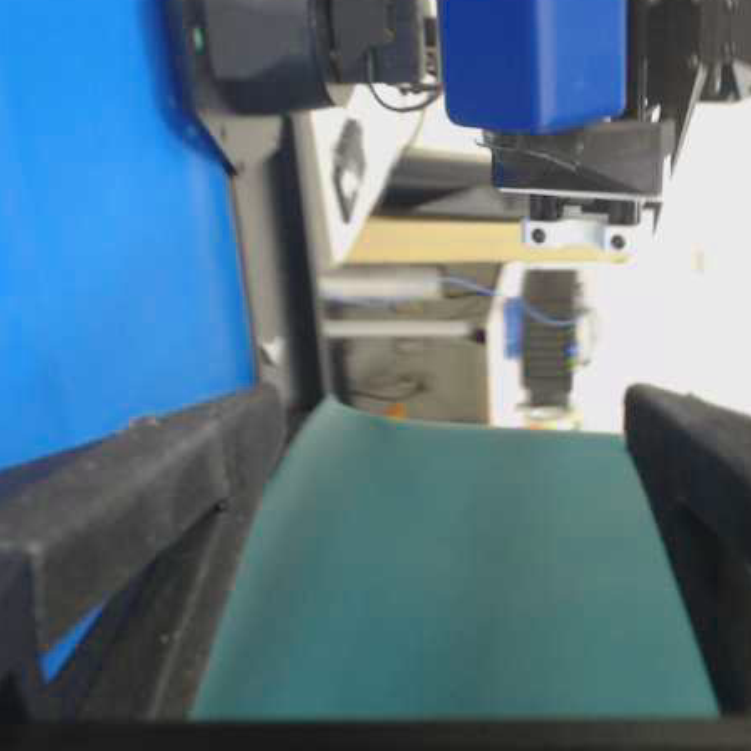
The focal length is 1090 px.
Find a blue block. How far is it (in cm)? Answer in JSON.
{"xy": [534, 40], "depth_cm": 27.9}
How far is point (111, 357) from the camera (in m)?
0.64
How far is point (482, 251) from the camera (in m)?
2.27
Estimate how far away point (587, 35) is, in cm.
29.2
